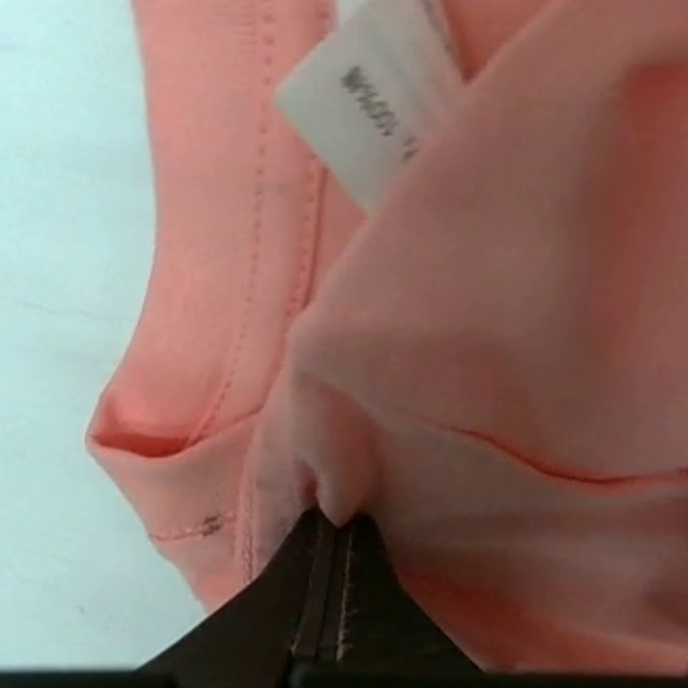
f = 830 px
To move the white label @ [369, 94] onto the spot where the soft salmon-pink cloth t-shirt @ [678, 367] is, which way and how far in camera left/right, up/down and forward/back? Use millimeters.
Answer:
Right 44 millimeters / down 35 millimeters / forward 11 millimeters
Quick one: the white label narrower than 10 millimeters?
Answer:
No
